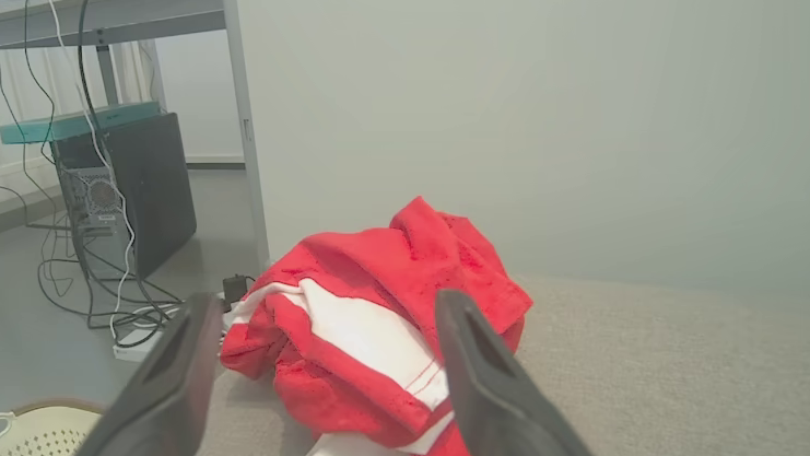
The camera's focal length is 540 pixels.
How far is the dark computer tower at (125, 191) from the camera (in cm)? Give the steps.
True size ≈ 38.6 cm
Opposite edges: (113, 125), (142, 274)
Size in pixels = √((142 − 113)² + (274 − 125)²) = 152 px
Depth = focal length × true size / size in pixels = 540 × 38.6 / 152 = 137.1 cm
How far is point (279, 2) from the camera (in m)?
0.77
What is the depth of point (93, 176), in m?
1.27
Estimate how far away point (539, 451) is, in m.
0.07
